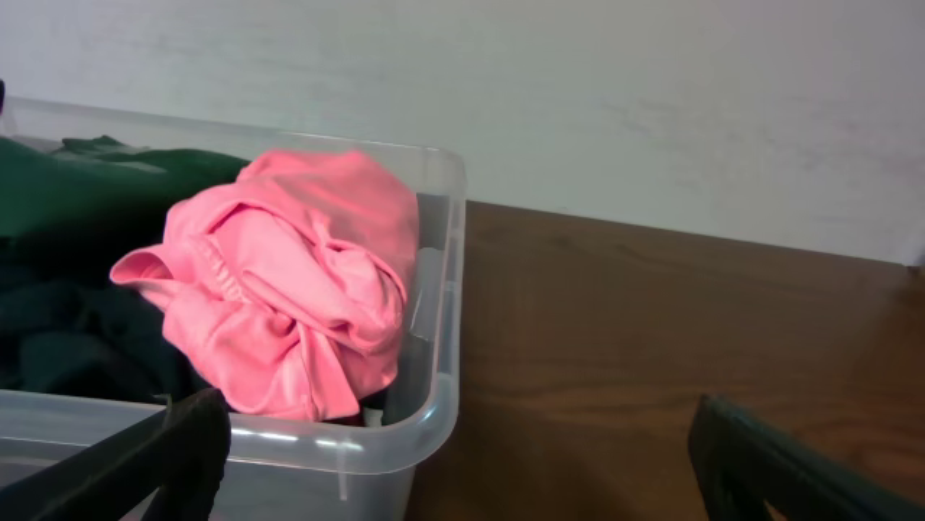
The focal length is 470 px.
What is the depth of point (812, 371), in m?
0.399
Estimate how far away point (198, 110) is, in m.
0.602
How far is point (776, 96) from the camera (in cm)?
53.1
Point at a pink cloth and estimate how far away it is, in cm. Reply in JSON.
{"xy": [278, 272], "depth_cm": 18.6}
